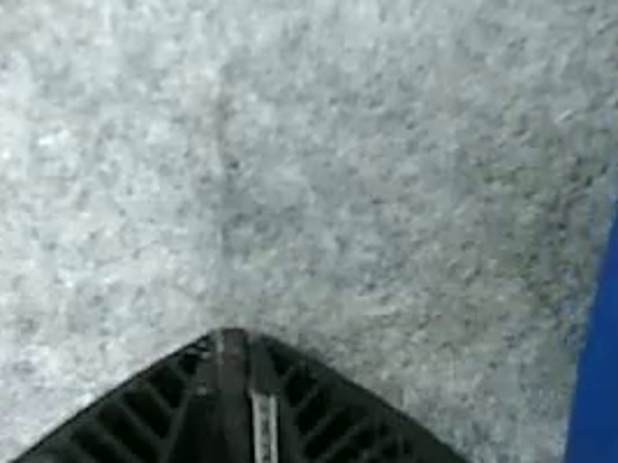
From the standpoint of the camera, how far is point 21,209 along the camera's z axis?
125mm

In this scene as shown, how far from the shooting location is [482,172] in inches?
4.98

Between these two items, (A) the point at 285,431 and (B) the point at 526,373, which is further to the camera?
(B) the point at 526,373

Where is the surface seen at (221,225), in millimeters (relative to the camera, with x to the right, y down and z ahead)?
(-11, -1, 128)

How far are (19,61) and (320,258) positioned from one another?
0.140 feet

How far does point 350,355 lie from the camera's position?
5.30 inches

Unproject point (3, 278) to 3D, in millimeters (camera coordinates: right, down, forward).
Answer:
(-37, 6, 128)

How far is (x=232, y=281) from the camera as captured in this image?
0.130 metres

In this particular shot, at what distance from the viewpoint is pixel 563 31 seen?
12.1cm

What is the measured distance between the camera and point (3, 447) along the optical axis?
135 millimetres

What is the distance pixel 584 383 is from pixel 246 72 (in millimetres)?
57

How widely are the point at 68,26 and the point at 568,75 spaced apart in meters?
0.058

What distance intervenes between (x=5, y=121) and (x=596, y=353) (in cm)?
7.7

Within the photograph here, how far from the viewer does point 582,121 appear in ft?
0.409

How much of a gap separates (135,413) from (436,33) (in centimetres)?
5.4

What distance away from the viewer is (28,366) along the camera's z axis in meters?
0.132

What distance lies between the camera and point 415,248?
13.0 centimetres

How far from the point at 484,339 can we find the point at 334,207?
0.086ft

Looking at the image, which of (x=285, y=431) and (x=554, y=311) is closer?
(x=285, y=431)

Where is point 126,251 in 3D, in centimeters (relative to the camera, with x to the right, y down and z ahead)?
(-2.2, 0.2, 12.8)
